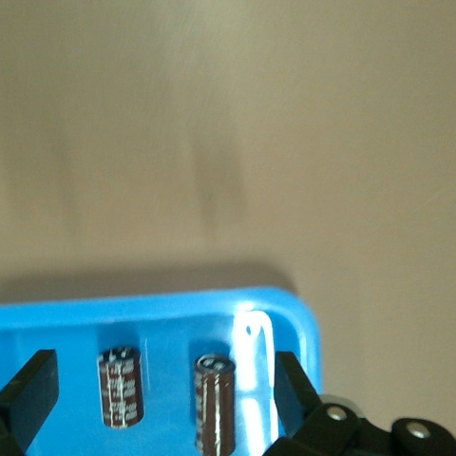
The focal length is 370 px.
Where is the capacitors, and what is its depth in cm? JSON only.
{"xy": [121, 386], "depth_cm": 23.8}
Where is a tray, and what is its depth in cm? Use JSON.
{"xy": [119, 317], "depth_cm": 23.3}
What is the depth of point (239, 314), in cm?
26.6
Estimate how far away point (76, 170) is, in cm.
25.9
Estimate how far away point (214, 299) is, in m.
0.23
